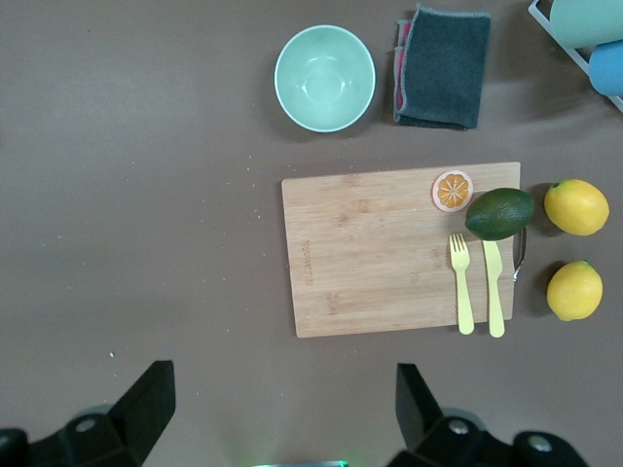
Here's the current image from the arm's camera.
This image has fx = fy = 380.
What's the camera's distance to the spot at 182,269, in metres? The camera is 0.557 metres from the spot at 182,269.
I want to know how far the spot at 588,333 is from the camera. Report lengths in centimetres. Around 59.1 centimetres.
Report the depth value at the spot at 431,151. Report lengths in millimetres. It's 522 millimetres away.
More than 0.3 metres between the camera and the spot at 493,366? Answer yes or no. Yes.
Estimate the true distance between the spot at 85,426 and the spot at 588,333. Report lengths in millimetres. 705 millimetres
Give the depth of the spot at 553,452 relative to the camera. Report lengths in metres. The spot at 553,452 sits about 0.092 metres away.
